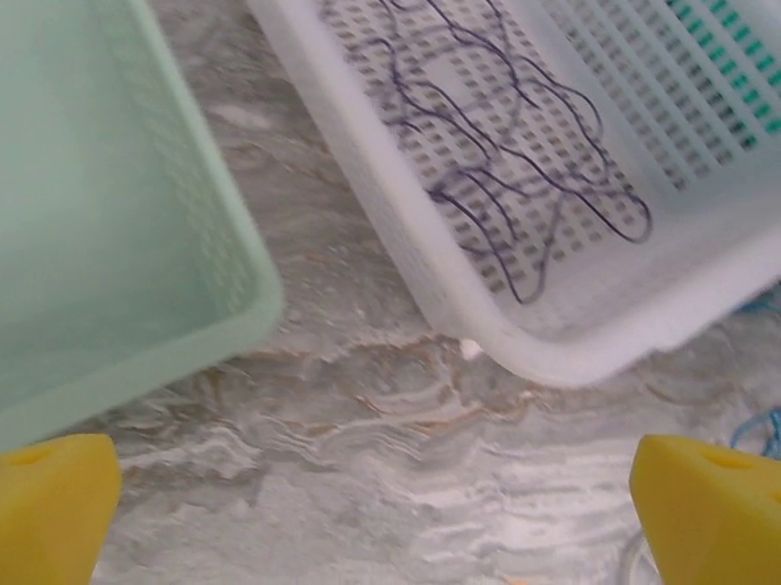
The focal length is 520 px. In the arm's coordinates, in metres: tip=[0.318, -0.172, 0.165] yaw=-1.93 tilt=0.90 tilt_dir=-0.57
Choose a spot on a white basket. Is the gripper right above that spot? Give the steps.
White basket: pixel (618, 25)
Going straight down, the gripper lands at: (288, 489)
Gap right in the picture ≈ 0.185 m
Gap up in the picture ≈ 0.271 m
Picture right, in the arm's axes = (cos(yaw), sin(yaw)) = (cos(-1.93), sin(-1.93)) = (-0.352, -0.936)
Picture up, in the arm's axes = (-sin(yaw), cos(yaw)) = (0.936, -0.352)
Move = gap right × picture right + gap up × picture up = 0.185 × (-0.352, -0.936) + 0.271 × (0.936, -0.352) = (0.189, -0.269) m
Target = tip + move = (0.318, -0.172) + (0.189, -0.269) = (0.507, -0.441) m
Length of the move = √(0.189² + (-0.269)²) = 0.329 m
Lined up (within 0.02 m)? 0.329 ≥ 0.02, so no
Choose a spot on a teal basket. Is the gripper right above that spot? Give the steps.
Teal basket: pixel (107, 266)
Going straight down, the gripper lands at: (288, 489)
Gap right in the picture ≈ -0.091 m
Gap up in the picture ≈ 0.093 m
Picture right, in the arm's axes = (cos(yaw), sin(yaw)) = (cos(-1.93), sin(-1.93)) = (-0.352, -0.936)
Picture up, in the arm's axes = (-sin(yaw), cos(yaw)) = (0.936, -0.352)
Move = gap right × picture right + gap up × picture up = -0.091 × (-0.352, -0.936) + 0.093 × (0.936, -0.352) = (0.119, 0.052) m
Target = tip + move = (0.318, -0.172) + (0.119, 0.052) = (0.437, -0.120) m
Length of the move = √(0.119² + 0.052²) = 0.130 m
Lined up (within 0.02 m)? 0.130 ≥ 0.02, so no
